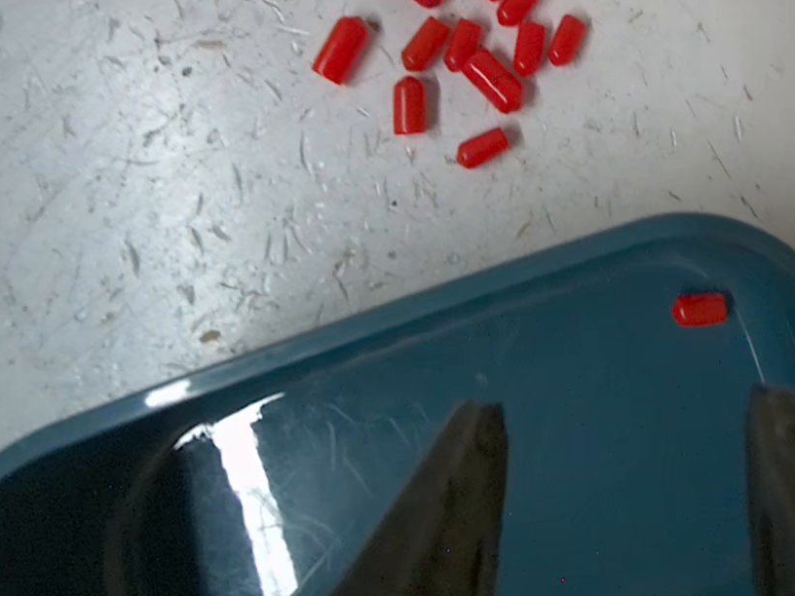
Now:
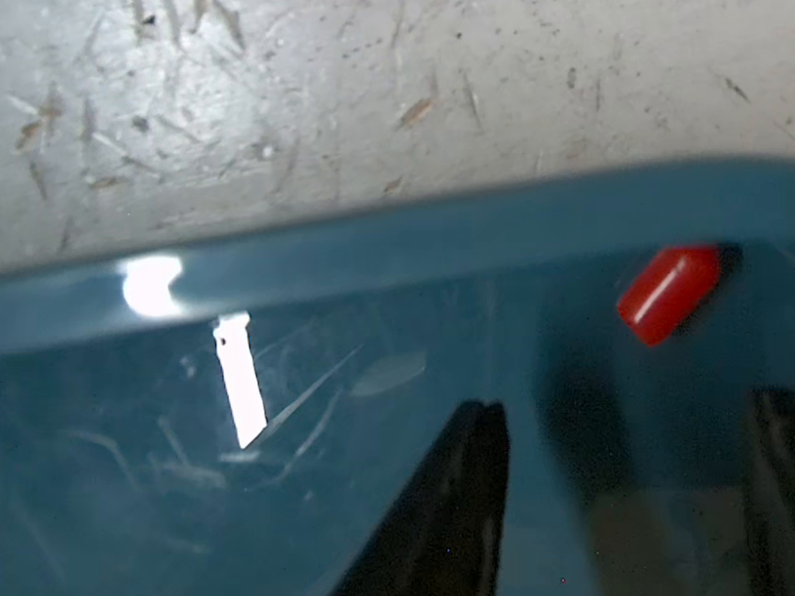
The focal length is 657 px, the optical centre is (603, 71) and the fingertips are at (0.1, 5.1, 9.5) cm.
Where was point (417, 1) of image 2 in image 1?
[519, 176]
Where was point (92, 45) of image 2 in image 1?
[365, 219]
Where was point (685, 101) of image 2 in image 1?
[651, 206]
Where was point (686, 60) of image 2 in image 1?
[649, 186]
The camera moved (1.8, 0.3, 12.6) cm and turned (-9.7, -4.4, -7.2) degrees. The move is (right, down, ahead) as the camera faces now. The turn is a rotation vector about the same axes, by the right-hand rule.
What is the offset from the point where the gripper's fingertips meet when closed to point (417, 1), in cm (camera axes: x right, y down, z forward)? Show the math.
Match in image 1: (519, 176)
Lens distortion: small
Without the rotation = (519, 176) rotated by (9.7, 4.4, 7.2) degrees = (565, 56)
Shift in x = 565 − 417 = 148 px
Pixels from centre = 565 − 603 = -38 px
Depth = (focal length × move right − pixels from centre × move ahead) / shift = (657 × 1.8 − (-38) × 12.6) / 148 = (1182.6 − (-478.8)) / 148 = 1661.4 / 148 = 11.2 cm
Right of the camera = (x − centre x) × depth / focal length = (417 − 603) × 11.2 / 657 = -3.2 cm
Down from the camera = (y − centre y) × depth / focal length = (1 − 71) × 11.2 / 657 = -1.2 cm
Offset = (right, down, depth) − fingertips = (-3.2, -1.2, 11.2) − (0.1, 5.1, 9.5) = (-3.3, -6.3, 1.7) cm
Would closing now pinch that exact spot? no
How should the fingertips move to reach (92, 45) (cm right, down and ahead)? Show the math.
Match in image 1: (365, 219)
Lens distortion: small
Without the rotation = (365, 219) rotated by (9.7, 4.4, 7.2) degrees = (416, 77)
Shift in x = 416 − 92 = 324 px
Pixels from centre = 416 − 603 = -187 px
Depth = (focal length × move right − pixels from centre × move ahead) / shift = (657 × 1.8 − (-187) × 12.6) / 324 = (1182.6 − (-2356.2)) / 324 = 3538.8 / 324 = 10.9 cm
Right of the camera = (x − centre x) × depth / focal length = (92 − 603) × 10.9 / 657 = -8.5 cm
Down from the camera = (y − centre y) × depth / focal length = (45 − 71) × 10.9 / 657 = -0.4 cm
Offset = (right, down, depth) − fingertips = (-8.5, -0.4, 10.9) − (0.1, 5.1, 9.5) = (-8.6, -5.5, 1.4) cm
Would closing now pinch that exact spot? no
